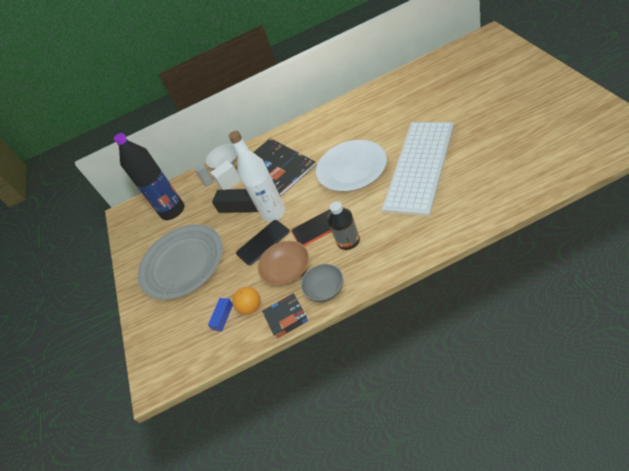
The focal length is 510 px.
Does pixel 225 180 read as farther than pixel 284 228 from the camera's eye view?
Yes

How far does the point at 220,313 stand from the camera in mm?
1303

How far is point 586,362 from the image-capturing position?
1875 mm

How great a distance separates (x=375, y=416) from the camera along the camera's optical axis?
1.962m

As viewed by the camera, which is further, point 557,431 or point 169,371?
point 557,431

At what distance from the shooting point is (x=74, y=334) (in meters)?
2.654

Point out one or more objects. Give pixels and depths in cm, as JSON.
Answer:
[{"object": "block", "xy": [233, 201], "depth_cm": 152.2}, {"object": "phone", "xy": [312, 229], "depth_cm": 142.5}, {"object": "plate", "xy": [180, 261], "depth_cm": 149.3}, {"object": "cylinder", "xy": [204, 175], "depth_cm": 164.6}]

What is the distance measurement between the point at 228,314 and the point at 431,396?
999mm

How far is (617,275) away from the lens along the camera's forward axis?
2.049m

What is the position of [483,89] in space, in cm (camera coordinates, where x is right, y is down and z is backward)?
(52.9, -45.5, -160.7)

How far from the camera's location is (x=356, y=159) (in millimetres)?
1560

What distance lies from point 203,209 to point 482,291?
1233mm

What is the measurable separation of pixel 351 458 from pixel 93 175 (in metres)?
1.370

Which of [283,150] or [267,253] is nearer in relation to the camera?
[267,253]

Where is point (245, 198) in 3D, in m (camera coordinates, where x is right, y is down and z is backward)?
(-0.202, -0.108, -1.514)

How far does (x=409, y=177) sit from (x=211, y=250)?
59.7 centimetres

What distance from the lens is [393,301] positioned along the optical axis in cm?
225.7

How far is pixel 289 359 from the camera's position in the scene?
7.275ft
